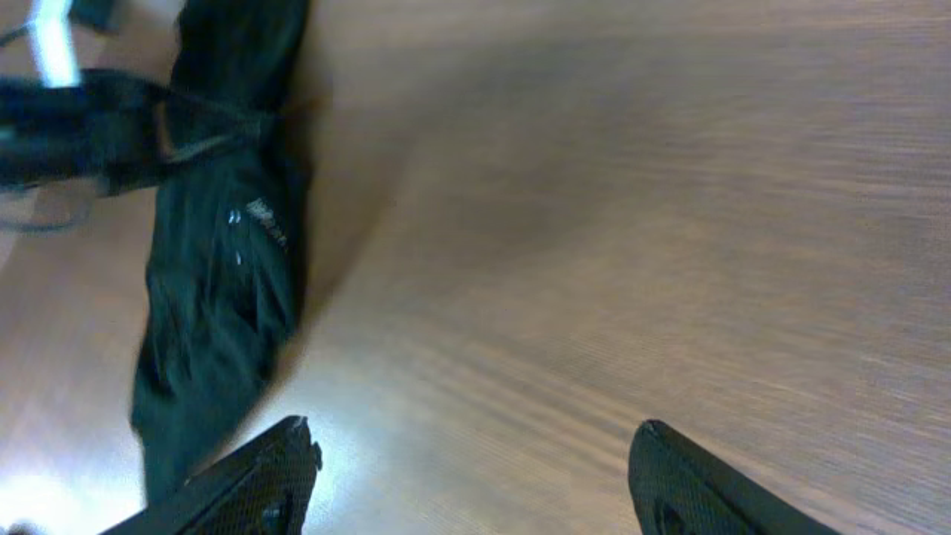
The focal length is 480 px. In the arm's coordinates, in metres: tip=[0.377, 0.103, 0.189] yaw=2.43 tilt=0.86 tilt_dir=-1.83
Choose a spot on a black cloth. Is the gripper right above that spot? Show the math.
Black cloth: at (223, 272)
Going straight down, the gripper lands at: (635, 434)
Gap right in the picture ~ -0.358 m
Gap up in the picture ~ 0.138 m
Picture right, in the arm's axes = (cos(yaw), sin(yaw)) = (cos(2.43), sin(2.43)) = (-0.757, 0.653)
Picture up, in the arm's axes = (-sin(yaw), cos(yaw)) = (-0.653, -0.757)
Move = gap right * picture right + gap up * picture up = -0.358 * (-0.757, 0.653) + 0.138 * (-0.653, -0.757) = (0.181, -0.338) m
Target = tip + move = (0.377, 0.103) + (0.181, -0.338) = (0.558, -0.235) m
Length of the move = sqrt(0.181**2 + (-0.338)**2) = 0.383 m
Lined up (within 0.02 m)? 0.383 >= 0.02, so no
